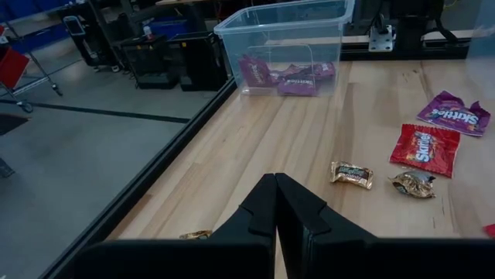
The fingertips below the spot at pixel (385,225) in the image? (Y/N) N
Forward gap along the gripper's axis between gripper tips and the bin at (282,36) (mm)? 391 mm
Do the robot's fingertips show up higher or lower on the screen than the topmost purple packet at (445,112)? Lower
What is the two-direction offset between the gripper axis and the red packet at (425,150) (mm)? Right by 223 mm, down by 68 mm
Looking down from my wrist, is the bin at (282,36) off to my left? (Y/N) N
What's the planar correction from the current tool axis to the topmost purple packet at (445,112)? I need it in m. Right by 0.298 m, down by 0.035 m
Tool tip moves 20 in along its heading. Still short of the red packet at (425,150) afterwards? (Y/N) N
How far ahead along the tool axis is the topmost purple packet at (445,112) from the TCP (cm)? 28.6 cm
